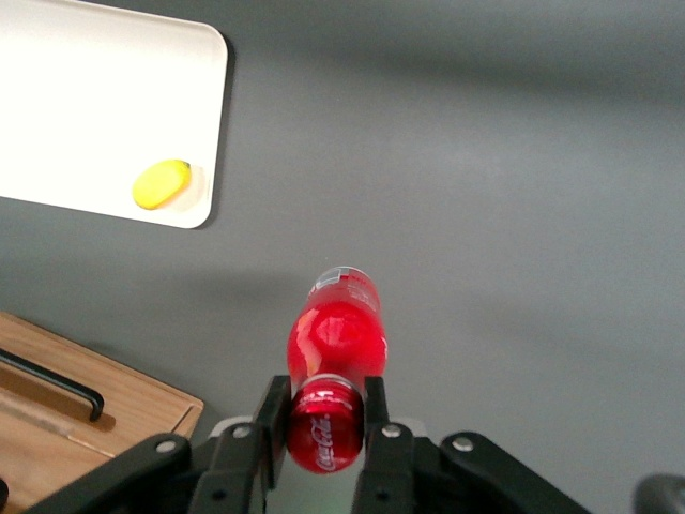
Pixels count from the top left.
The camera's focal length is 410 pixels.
* **line length the tray at (64, 118) to the small red coke bottle at (334, 335) (centimeters):** 57.8
* **distance camera to pixel (656, 286) (centimeters):** 58.9
* **the tray at (64, 118) camera distance (centimeters):** 55.4
